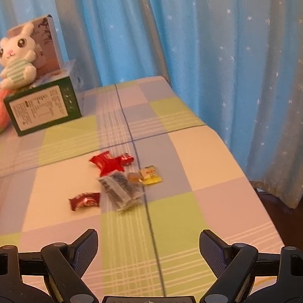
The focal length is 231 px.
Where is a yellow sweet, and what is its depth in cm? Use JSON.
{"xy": [149, 175], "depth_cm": 38.5}
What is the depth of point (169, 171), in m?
0.401
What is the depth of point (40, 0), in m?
0.614
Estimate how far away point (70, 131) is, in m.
0.555
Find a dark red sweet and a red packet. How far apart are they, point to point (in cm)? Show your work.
Dark red sweet: at (85, 200), depth ≈ 35.8 cm
Red packet: at (107, 163), depth ≈ 41.4 cm
Offset in the image plane ≈ 6.9 cm
Depth offset = 41.4 - 35.8 = 5.6 cm
Straight-line distance = √(offset in the image plane² + depth offset²) = √(6.9² + 5.6²) = 8.9 cm
